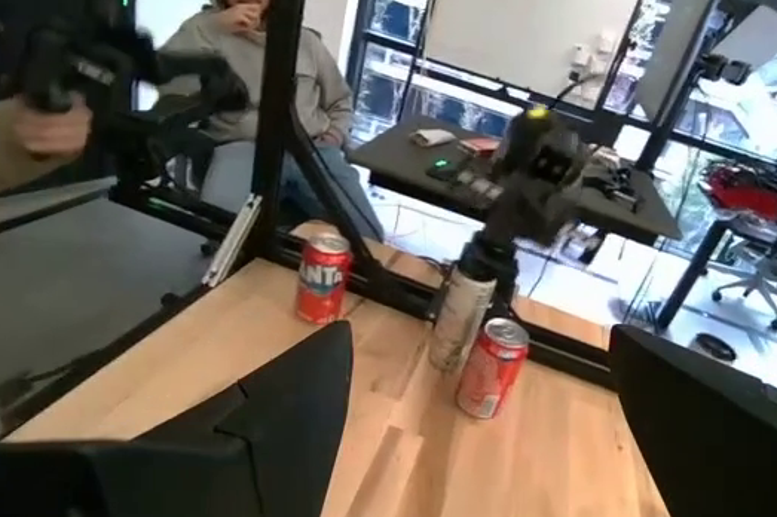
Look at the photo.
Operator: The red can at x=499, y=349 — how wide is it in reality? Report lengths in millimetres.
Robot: 65 millimetres
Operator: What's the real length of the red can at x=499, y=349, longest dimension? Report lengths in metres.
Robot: Probably 0.129 metres.
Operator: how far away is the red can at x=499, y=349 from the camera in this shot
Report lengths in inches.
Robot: Estimated at 22.2 inches.
